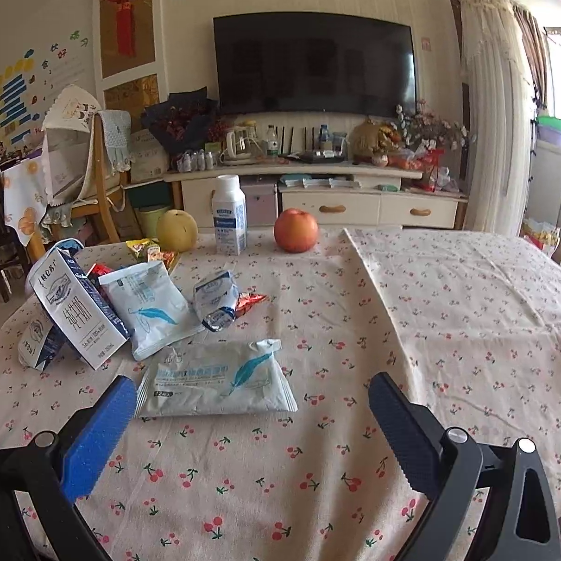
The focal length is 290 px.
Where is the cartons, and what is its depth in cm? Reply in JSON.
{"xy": [77, 311], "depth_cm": 25.7}
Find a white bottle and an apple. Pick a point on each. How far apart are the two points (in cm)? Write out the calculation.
White bottle: pixel (229, 216), depth ~ 45.6 cm
Apple: pixel (296, 230), depth ~ 46.0 cm
Offset across the image ~ 11.3 cm
Depth offset = 46.0 - 45.6 = 0.4 cm
Distance = sqrt(offset across the image**2 + depth offset**2) = sqrt(11.3**2 + 0.4**2) = 11.3 cm
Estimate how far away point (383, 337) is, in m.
0.28
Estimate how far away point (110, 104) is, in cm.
142.1
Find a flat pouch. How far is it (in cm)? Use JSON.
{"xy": [218, 378], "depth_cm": 25.1}
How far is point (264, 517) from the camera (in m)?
0.15
